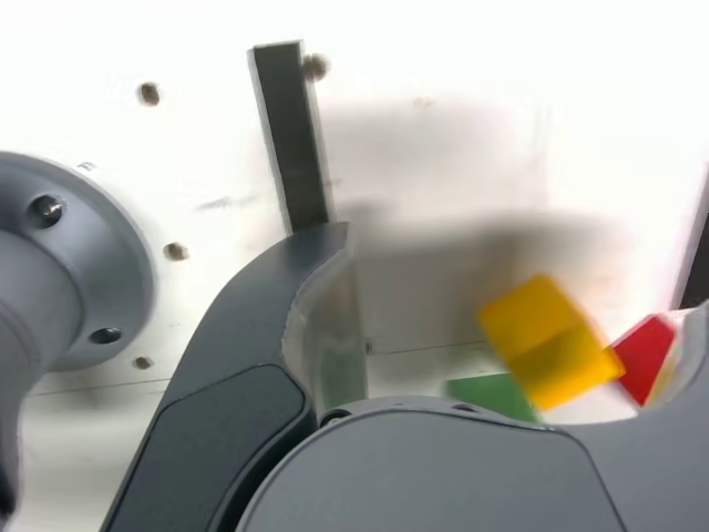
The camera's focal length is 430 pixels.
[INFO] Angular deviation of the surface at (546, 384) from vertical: 89 degrees
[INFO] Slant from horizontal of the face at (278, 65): 0 degrees
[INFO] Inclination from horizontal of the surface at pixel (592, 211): 0 degrees
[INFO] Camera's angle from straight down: 28 degrees
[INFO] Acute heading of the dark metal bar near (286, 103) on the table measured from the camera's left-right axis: 83 degrees
